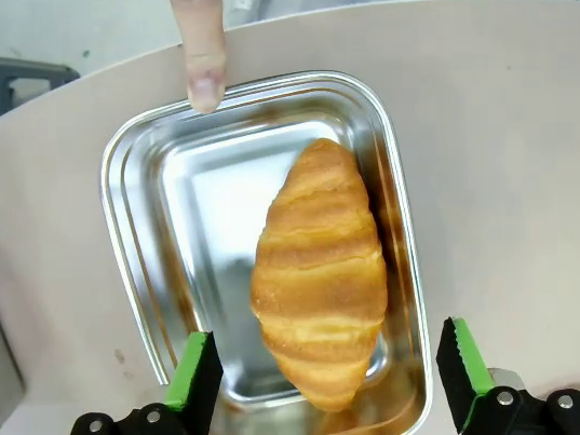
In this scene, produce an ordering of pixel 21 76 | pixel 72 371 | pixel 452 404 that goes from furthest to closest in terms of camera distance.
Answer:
pixel 21 76 > pixel 72 371 > pixel 452 404

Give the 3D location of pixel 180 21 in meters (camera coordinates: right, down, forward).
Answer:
(-0.041, -0.073, 0.129)

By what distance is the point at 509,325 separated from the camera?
0.740ft

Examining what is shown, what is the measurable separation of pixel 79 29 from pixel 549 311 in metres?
1.386

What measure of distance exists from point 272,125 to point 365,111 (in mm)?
57

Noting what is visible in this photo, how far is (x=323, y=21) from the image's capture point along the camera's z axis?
19.9cm

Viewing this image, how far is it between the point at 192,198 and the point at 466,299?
6.82 inches

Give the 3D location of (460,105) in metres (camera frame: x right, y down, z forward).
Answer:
(0.099, -0.066, 0.207)

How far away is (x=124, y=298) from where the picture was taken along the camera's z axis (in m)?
0.218

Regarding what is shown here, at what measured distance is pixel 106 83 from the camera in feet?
0.661

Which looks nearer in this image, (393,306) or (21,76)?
(393,306)

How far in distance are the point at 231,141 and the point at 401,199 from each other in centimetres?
9.3

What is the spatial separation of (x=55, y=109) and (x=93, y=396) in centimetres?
19.1

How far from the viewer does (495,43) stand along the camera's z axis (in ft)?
0.661

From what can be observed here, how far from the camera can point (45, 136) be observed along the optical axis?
204 mm

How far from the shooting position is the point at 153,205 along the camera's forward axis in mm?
196

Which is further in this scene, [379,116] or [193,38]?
[379,116]

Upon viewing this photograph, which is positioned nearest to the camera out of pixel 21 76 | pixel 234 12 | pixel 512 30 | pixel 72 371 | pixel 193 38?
pixel 193 38

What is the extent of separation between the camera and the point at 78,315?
0.220m

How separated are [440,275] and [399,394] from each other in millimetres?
74

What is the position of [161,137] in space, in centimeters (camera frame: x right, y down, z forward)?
(-6.1, -3.8, 17.7)

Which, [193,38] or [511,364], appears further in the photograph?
[511,364]

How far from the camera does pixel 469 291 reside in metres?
0.222
